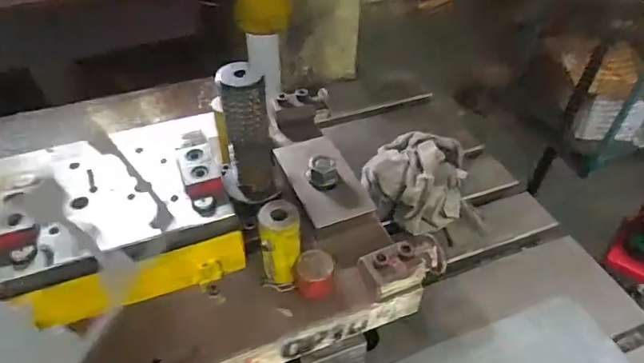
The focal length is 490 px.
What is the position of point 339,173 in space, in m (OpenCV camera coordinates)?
(0.023, -0.011, 0.630)

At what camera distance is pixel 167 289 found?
20.61 inches

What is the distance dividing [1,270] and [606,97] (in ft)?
7.83

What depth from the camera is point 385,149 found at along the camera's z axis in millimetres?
849

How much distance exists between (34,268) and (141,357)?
13.4cm

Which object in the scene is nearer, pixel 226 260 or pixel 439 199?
pixel 226 260

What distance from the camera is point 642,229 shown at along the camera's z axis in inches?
41.33

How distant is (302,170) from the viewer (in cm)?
64.4

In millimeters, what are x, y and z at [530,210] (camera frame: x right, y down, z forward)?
(360, 50, 847)

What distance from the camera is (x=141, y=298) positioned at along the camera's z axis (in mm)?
503

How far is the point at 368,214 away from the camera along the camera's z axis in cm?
59.6

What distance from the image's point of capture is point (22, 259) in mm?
457

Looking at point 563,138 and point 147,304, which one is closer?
point 147,304

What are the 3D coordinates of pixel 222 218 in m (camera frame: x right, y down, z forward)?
(-0.098, 0.037, 0.481)

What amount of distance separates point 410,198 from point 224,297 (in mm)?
341

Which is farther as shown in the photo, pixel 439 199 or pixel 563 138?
pixel 563 138

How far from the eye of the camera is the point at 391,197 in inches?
29.53

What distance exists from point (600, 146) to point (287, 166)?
2292mm

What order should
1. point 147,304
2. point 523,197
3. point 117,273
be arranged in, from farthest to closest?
point 523,197 → point 147,304 → point 117,273

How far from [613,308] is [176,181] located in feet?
2.00

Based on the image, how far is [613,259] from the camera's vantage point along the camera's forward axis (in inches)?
44.97

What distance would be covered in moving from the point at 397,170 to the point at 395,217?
0.245 feet

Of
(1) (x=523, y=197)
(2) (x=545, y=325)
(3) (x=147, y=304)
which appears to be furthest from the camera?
(1) (x=523, y=197)
